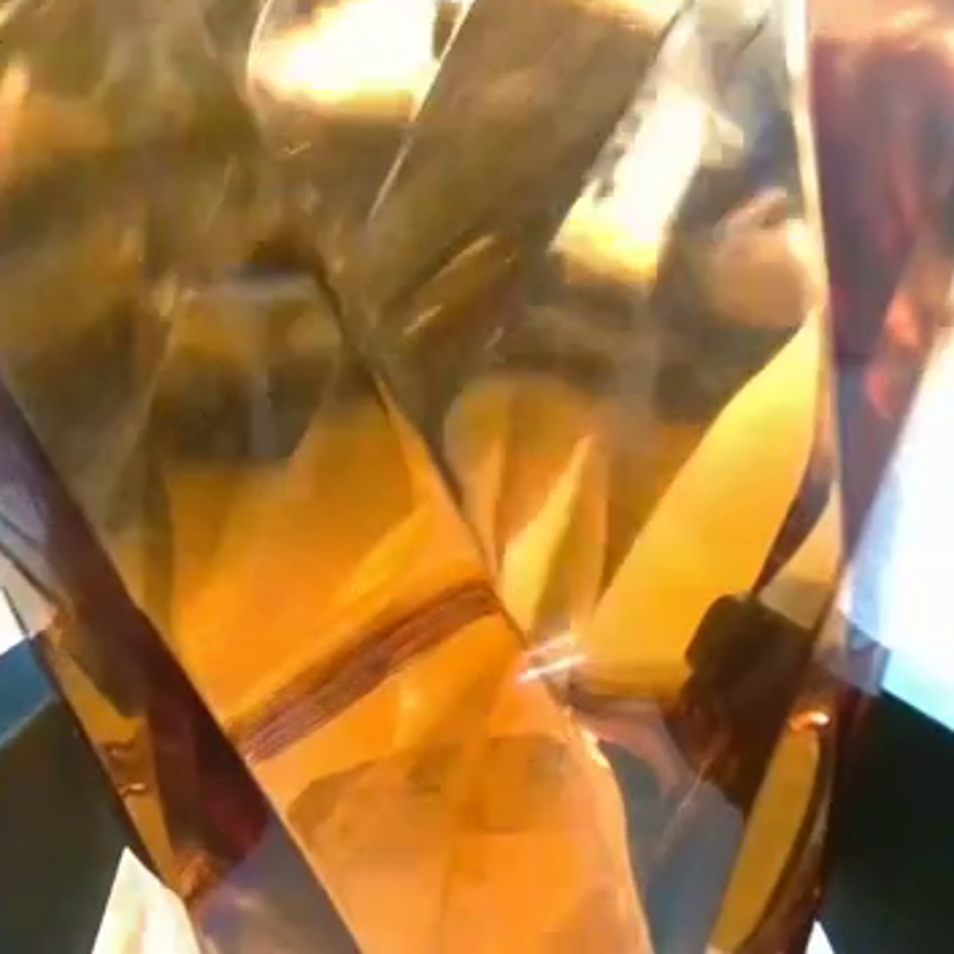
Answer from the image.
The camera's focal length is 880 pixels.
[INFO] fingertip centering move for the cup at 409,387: Left by 7 millimeters; up by 40 millimeters.
